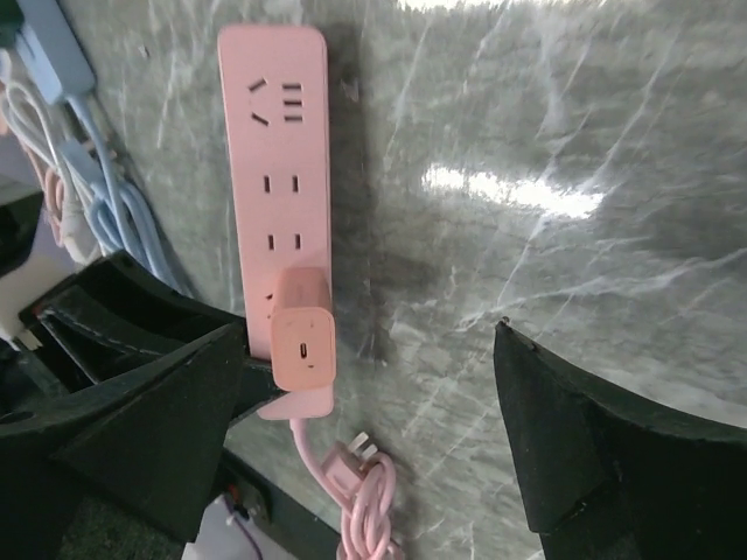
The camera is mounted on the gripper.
**Question:** What distance along the pointing axis separates the jaws from the plug located at (305,341)? Use a full sentence.
**Answer:** Moving straight along its axis, the tool tip reaches the level of the plug located at (305,341) after 2.5 cm.

**Question:** Left/right offset of the plug located at (305,341) with respect to the end effector? Use a full sentence.
**Answer:** The side offset from the fingertips to the plug located at (305,341) works out to 2.8 cm left.

